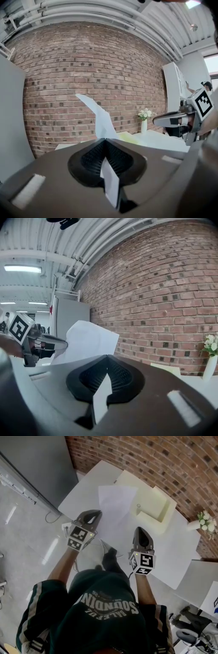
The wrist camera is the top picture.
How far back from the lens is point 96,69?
61 cm.
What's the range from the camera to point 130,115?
78 cm.
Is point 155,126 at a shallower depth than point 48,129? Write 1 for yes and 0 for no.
0
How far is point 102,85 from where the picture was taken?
64 cm.
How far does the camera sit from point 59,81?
50 cm.
